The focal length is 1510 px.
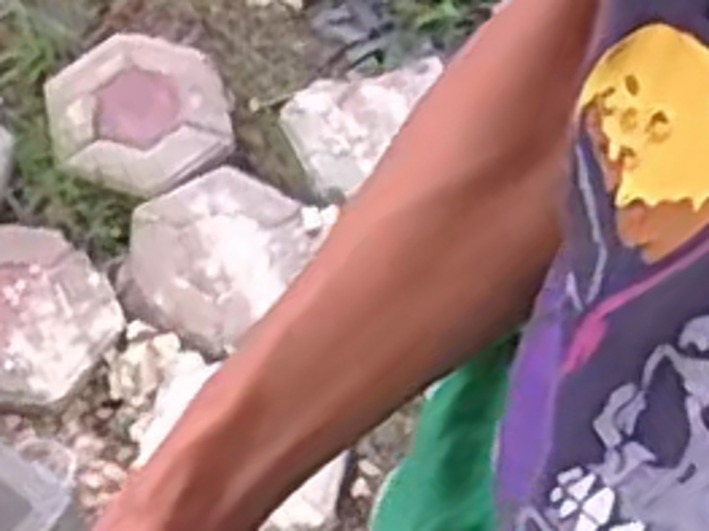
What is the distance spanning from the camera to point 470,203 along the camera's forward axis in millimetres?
497

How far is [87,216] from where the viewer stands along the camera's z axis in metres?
1.603

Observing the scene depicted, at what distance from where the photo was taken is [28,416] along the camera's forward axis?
1521mm

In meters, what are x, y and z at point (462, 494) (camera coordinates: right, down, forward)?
(0.039, 0.083, 0.551)

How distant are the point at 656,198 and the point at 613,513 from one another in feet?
0.275

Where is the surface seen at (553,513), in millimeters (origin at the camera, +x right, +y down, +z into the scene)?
(50, 63, 384)

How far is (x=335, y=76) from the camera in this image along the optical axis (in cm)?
170.2

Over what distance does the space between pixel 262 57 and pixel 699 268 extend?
1439 millimetres

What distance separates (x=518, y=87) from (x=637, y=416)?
0.160 metres

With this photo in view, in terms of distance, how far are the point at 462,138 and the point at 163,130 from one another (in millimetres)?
1194

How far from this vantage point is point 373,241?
1.681ft

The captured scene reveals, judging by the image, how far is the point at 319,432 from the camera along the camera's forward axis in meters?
0.535

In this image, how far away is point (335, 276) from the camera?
1.705 feet

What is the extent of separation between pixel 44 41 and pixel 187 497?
1285 millimetres

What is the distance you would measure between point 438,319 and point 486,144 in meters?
0.063

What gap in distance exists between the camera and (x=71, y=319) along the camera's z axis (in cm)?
155.4

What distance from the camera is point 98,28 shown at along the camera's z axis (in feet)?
5.755

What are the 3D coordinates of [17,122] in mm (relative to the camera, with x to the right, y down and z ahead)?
(-372, -157, 1658)
